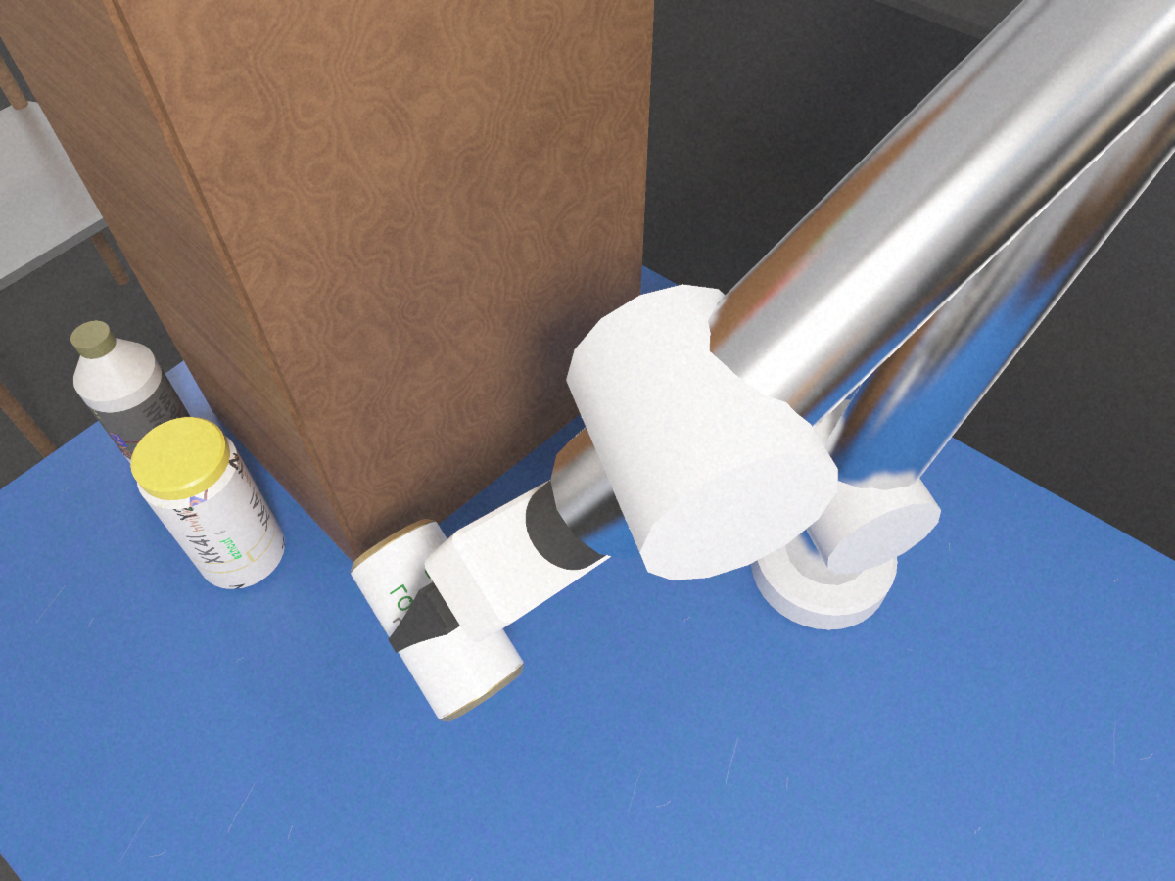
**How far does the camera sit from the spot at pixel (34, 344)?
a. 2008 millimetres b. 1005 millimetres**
a

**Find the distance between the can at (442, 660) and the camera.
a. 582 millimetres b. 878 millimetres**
a

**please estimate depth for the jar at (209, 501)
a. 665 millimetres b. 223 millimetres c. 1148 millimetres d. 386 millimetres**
a

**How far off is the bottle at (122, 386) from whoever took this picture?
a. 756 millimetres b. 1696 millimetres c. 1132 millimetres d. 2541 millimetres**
a

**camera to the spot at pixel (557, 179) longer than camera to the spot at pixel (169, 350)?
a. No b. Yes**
a

